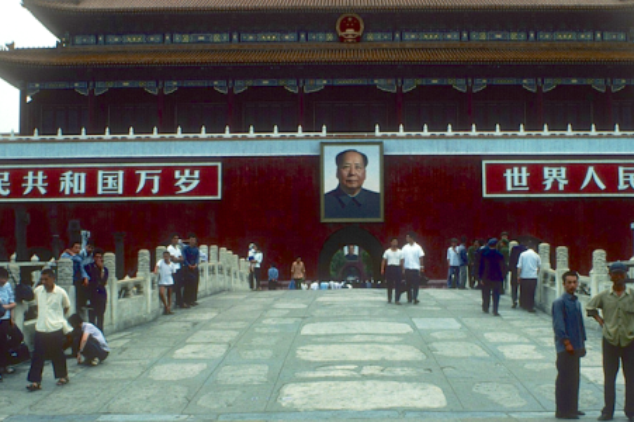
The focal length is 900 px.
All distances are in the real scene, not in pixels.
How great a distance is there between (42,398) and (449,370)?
4806 mm

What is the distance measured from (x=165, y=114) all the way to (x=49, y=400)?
23085 millimetres

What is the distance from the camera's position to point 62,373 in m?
10.9

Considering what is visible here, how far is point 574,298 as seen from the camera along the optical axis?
8787 millimetres

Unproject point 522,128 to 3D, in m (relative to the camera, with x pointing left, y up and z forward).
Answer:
(-6.50, 2.61, 28.30)

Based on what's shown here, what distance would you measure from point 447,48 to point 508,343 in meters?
19.9

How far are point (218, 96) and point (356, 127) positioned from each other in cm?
504

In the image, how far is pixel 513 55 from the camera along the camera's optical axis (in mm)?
29985

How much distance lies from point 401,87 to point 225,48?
641 centimetres

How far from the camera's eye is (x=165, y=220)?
2877 cm

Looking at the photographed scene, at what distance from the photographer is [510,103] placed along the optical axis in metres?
31.8

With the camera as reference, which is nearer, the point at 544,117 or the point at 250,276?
the point at 250,276

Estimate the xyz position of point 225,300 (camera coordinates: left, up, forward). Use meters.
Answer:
(1.97, -1.93, 19.66)

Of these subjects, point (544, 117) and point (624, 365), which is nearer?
point (624, 365)

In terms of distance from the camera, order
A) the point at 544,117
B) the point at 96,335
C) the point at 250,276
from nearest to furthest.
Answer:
the point at 96,335 → the point at 250,276 → the point at 544,117

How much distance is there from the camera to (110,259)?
15.2 meters

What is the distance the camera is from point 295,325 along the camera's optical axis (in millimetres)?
14935

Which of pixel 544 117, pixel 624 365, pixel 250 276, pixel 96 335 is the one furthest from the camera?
pixel 544 117

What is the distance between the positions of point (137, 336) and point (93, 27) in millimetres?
21322

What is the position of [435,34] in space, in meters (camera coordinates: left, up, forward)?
(-4.23, 6.33, 32.17)

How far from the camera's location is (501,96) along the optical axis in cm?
3183

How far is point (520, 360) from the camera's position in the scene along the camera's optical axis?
11751 mm
